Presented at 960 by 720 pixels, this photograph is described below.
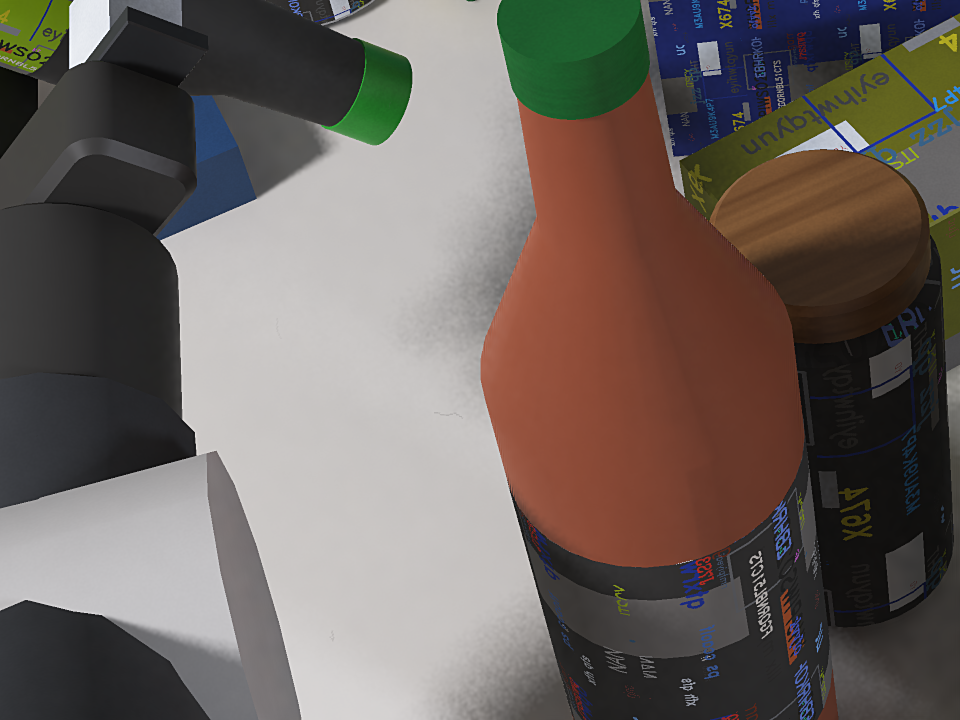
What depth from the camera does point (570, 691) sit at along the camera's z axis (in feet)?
2.334

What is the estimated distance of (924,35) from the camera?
0.825 m

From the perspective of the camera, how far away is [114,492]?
1.983 feet

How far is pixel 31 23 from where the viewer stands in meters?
0.735

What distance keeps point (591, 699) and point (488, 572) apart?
0.126 m

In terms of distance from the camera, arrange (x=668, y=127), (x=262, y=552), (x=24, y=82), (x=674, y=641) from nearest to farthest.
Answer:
(x=674, y=641) → (x=24, y=82) → (x=262, y=552) → (x=668, y=127)

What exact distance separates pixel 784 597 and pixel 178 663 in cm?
16.9

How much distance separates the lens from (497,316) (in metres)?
0.617

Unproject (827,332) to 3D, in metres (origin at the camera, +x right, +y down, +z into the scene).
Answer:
(0.090, -0.007, 0.670)

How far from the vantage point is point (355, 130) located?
2.650ft

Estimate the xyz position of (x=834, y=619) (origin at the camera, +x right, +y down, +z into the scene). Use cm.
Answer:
(10.6, 7.8, 77.3)

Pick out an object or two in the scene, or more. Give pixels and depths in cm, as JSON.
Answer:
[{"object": "bottle", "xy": [648, 407], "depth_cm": 59.0}]

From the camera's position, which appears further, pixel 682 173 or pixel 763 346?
pixel 682 173

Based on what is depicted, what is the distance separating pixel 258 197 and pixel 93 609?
375 mm

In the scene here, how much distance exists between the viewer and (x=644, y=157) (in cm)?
55.5

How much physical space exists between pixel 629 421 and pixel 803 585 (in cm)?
10.2

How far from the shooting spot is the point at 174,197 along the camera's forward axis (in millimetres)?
677

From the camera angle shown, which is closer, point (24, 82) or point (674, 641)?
point (674, 641)
